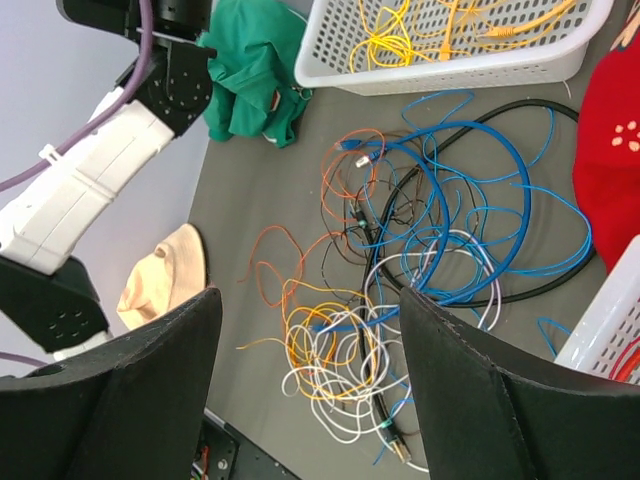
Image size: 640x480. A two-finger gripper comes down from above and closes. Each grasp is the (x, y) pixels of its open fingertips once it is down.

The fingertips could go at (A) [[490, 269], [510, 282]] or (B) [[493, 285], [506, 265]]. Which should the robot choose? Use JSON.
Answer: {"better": "A", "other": "too_narrow"}

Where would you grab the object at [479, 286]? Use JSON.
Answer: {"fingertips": [[499, 255], [524, 272]]}

